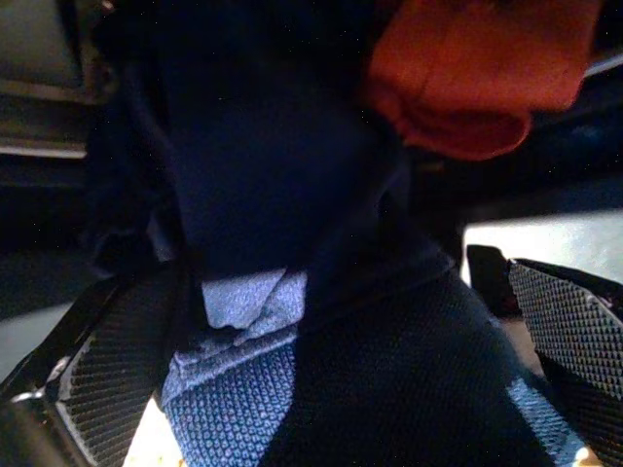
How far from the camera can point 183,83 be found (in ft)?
0.342

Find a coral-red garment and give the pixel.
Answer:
[476, 78]

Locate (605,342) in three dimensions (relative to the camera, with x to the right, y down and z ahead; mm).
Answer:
(56, 21, 72)

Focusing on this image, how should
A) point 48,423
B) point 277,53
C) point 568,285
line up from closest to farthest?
point 48,423, point 568,285, point 277,53

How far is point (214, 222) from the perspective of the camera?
96mm

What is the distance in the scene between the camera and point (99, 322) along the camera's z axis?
0.213 feet

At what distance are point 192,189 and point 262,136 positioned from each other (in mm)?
23

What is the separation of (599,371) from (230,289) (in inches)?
3.03

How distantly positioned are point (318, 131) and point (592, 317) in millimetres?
72

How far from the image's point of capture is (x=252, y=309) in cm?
8.7

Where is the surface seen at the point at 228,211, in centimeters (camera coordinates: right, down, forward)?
(-2.0, -0.5, 9.6)

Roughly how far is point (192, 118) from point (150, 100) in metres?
0.022

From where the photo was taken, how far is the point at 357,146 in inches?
3.91

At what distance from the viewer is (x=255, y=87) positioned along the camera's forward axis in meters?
0.100

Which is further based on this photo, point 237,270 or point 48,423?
point 237,270

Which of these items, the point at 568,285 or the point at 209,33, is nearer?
the point at 568,285

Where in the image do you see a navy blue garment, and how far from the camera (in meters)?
[263, 185], 0.096 meters

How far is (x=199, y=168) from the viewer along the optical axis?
99 millimetres

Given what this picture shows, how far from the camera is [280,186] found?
9.6 centimetres
